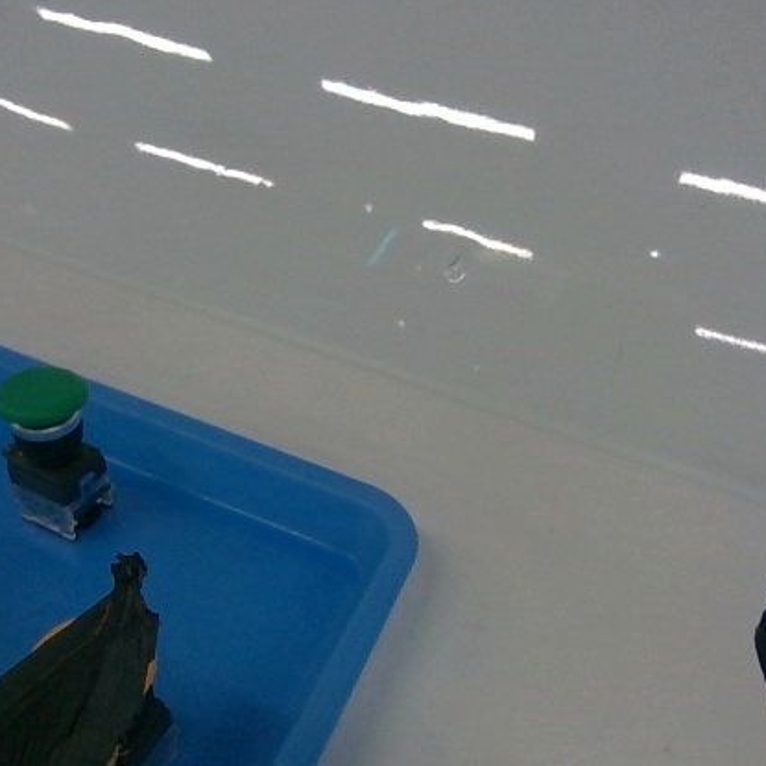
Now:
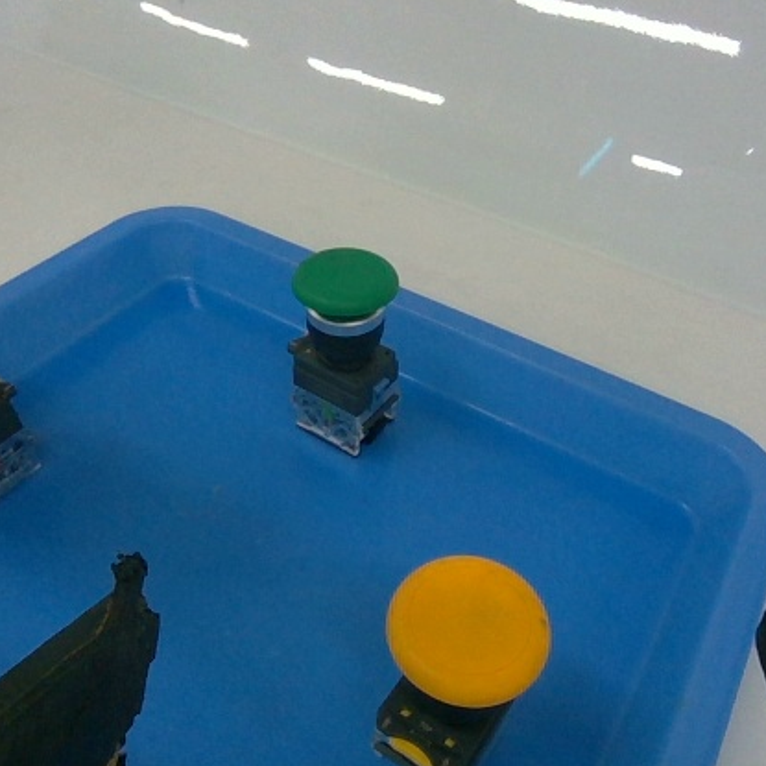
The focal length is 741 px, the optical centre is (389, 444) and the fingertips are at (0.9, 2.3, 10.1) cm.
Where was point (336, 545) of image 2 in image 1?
[48, 620]
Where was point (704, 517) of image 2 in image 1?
[363, 564]
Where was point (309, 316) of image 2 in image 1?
[11, 426]
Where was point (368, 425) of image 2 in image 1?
[81, 512]
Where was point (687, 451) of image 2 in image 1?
[348, 512]
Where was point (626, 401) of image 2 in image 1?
[299, 475]
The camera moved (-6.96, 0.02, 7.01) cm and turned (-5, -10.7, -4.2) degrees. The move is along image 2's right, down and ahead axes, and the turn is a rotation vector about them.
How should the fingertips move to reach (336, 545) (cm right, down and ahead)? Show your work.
In image 1: (48, 620)
Lens distortion: small
Without the rotation = (48, 620) rotated by (5, 10.7, 4.2) degrees = (199, 525)
Parallax in x = 199 − 336 = -137 px
Pixels from centre = 199 − 389 = -190 px
Depth = (focal length × move right − pixels from centre × move ahead) / parallax = (741 × (-6.96) − (-190) × 7.01) / (-137) = (-5157.36 − (-1331.9)) / (-137) = -3825.46 / (-137) = 27.9 cm
Right of the camera = (x − centre x) × depth / focal length = (336 − 389) × 27.9 / 741 = -2.0 cm
Down from the camera = (y − centre y) × depth / focal length = (545 − 444) × 27.9 / 741 = 3.8 cm
From the fingertips = (right, down, depth) − fingertips = (-2.0, 3.8, 27.9) − (0.9, 2.3, 10.1) = (-2.9, 1.5, 17.8) cm
Would closing now pinch that exact spot? no
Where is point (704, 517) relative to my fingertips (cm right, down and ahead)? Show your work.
In image 1: (363, 564)
Lens distortion: small
Without the rotation = (363, 564) rotated by (5, 10.7, 4.2) degrees = (495, 502)
Parallax in x = 495 − 704 = -209 px
Pixels from centre = 495 − 389 = 106 px
Depth = (focal length × move right − pixels from centre × move ahead) / parallax = (741 × (-6.96) − 106 × 7.01) / (-209) = (-5157.36 − 743.06) / (-209) = -5900.42 / (-209) = 28.2 cm
Right of the camera = (x − centre x) × depth / focal length = (704 − 389) × 28.2 / 741 = 12.0 cm
Down from the camera = (y − centre y) × depth / focal length = (517 − 444) × 28.2 / 741 = 2.8 cm
From the fingertips = (right, down, depth) − fingertips = (12.0, 2.8, 28.2) − (0.9, 2.3, 10.1) = (11.1, 0.5, 18.1) cm
Would closing now pinch that exact spot? no
